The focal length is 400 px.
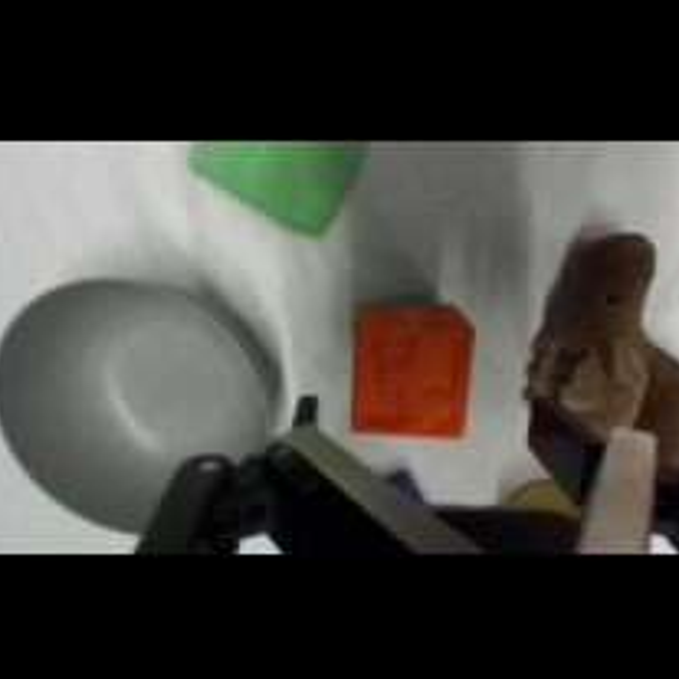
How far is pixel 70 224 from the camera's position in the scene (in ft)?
0.94

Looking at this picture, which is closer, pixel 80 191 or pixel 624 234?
pixel 624 234

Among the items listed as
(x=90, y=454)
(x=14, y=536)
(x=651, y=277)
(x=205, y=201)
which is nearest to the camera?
(x=651, y=277)

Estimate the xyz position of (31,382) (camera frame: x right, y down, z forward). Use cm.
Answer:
(-20.5, 2.9, 26.6)

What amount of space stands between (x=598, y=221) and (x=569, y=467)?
20.2cm

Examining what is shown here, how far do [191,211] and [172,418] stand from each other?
0.519ft

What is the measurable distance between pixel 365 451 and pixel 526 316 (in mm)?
156

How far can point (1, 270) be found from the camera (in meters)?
0.30

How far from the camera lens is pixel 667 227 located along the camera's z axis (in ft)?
0.83

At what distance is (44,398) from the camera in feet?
0.91

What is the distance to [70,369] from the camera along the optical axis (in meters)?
0.29

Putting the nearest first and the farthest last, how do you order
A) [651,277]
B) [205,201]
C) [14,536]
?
1. [651,277]
2. [205,201]
3. [14,536]

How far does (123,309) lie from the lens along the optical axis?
0.28m

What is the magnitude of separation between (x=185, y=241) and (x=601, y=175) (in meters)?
0.28

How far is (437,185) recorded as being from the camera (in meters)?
0.26

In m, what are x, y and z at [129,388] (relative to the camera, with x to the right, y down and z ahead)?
(-0.163, 0.039, 0.310)

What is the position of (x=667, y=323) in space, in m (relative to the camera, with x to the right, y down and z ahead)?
(0.224, -0.011, 0.268)

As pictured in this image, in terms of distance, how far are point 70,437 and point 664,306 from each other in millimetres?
427

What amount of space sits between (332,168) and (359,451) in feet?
0.67

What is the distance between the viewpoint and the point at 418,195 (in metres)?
0.26

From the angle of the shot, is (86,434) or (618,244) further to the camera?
(86,434)

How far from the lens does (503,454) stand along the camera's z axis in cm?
30.3

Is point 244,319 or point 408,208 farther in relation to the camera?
point 244,319
